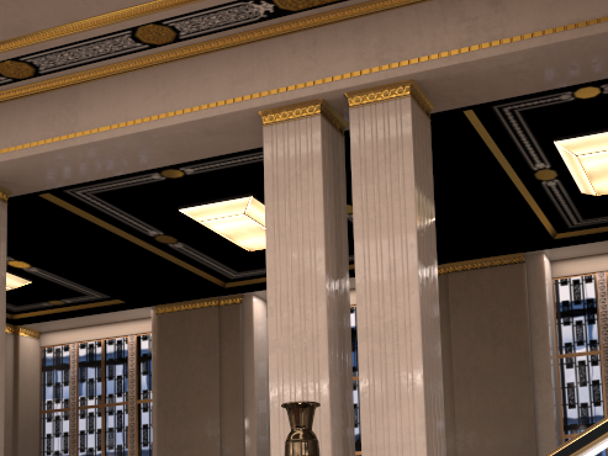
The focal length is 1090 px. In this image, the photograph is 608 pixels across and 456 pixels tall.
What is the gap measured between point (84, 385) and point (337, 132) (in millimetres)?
10803

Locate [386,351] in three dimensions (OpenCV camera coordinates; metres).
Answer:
(0.85, 1.26, 11.12)

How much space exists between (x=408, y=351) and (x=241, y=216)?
5.24m

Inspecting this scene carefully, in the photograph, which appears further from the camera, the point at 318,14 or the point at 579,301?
the point at 579,301

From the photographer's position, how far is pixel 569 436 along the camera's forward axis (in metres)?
17.3

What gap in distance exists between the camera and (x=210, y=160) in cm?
1383

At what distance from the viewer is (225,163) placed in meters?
14.3

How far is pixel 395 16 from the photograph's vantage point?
1198 centimetres

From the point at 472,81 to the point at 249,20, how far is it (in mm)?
2532

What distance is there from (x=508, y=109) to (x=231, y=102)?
10.5 ft

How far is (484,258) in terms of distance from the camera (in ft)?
59.1

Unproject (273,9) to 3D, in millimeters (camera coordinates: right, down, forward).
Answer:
(-322, -2298, 12220)

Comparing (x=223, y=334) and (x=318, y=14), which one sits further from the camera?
(x=223, y=334)

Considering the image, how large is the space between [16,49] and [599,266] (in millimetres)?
9831

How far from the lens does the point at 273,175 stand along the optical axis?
12.3 m

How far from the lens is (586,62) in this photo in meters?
11.6

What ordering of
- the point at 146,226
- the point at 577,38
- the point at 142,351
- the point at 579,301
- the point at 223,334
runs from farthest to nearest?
the point at 142,351 → the point at 223,334 → the point at 579,301 → the point at 146,226 → the point at 577,38

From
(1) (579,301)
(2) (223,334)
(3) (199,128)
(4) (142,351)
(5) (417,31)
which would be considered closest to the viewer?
(5) (417,31)

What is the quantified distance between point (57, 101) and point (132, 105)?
1086 mm

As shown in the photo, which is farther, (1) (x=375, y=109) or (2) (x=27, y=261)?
(2) (x=27, y=261)

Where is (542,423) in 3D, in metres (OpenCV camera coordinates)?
(3.79, 3.08, 16.95)

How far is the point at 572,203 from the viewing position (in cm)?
1608

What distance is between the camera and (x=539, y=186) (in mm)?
15377
